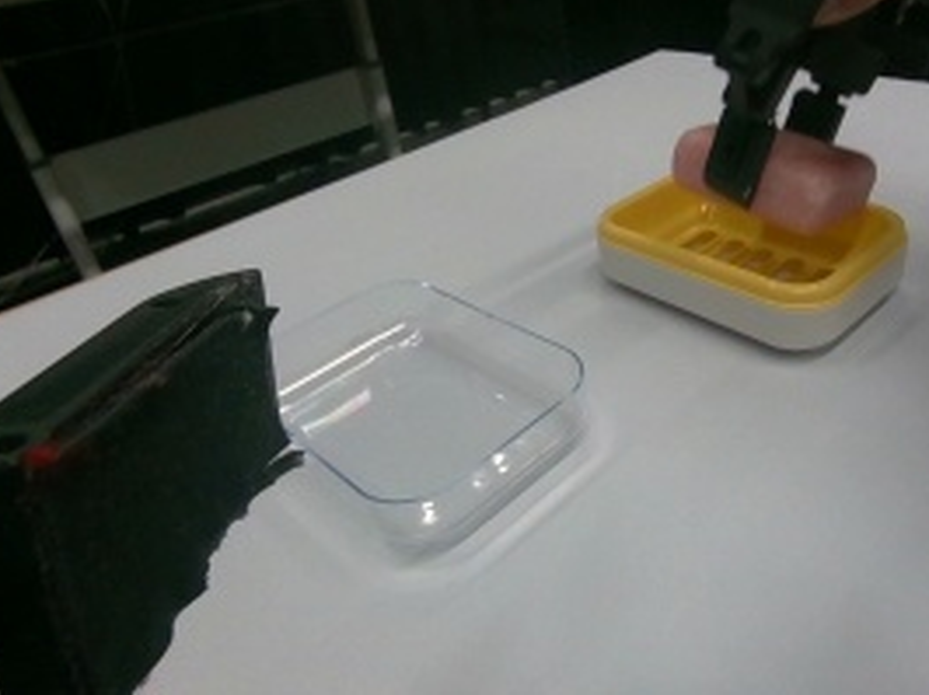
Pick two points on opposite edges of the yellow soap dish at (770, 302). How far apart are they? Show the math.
Real span ~ 13.3 cm
Edges: (603, 248), (895, 284)
Span in pixels = sqrt((895 - 603)**2 + (284 - 248)**2) = 294 px
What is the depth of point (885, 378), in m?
0.305
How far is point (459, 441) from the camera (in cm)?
29.9
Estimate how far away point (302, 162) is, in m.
2.275
